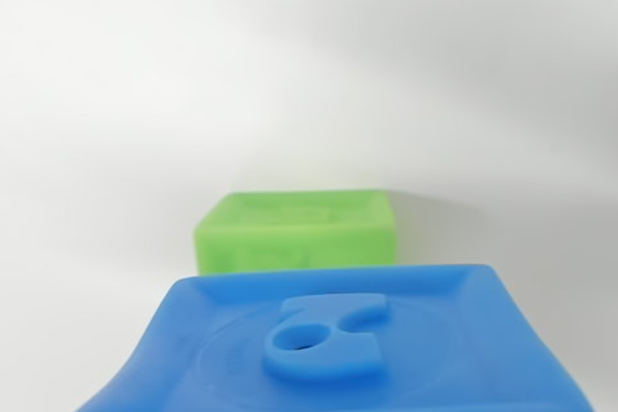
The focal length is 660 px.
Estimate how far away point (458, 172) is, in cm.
22.2
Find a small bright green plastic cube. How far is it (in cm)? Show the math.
Location: (268, 229)
Opposite edges: (194, 235), (394, 224)
Span in pixels = sqrt((394 - 194)^2 + (235 - 224)^2) = 200 px
Actual span ≈ 5.4 cm
Depth = focal length * actual span / span in pixels = 660 * 5.4 / 200 = 17.8 cm
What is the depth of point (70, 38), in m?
0.212
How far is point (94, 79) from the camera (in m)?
0.215
